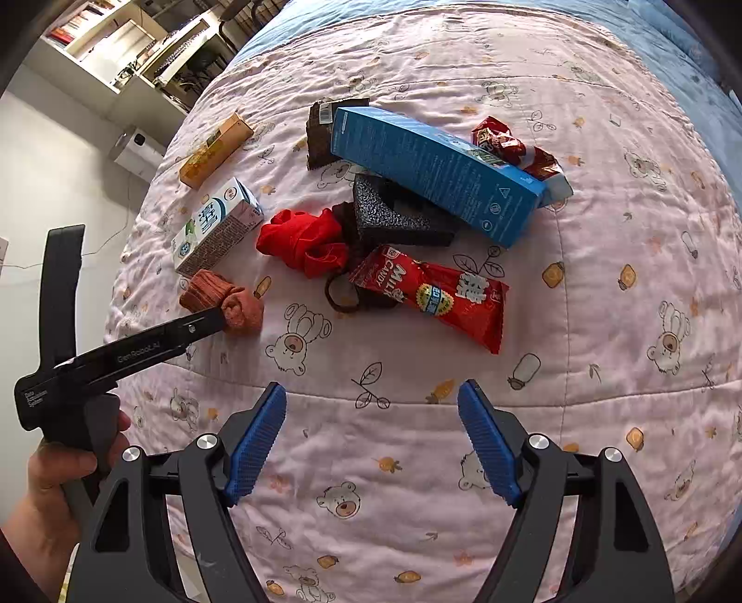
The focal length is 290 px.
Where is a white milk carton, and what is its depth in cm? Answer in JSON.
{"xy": [230, 212], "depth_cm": 24.1}
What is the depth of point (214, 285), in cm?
23.0
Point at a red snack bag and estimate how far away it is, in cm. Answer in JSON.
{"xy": [470, 302], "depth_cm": 17.6}
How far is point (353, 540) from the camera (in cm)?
18.0
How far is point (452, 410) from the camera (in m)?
0.184
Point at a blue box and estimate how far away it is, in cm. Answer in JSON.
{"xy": [493, 195], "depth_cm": 15.9}
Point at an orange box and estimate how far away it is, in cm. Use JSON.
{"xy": [233, 132], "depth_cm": 30.6}
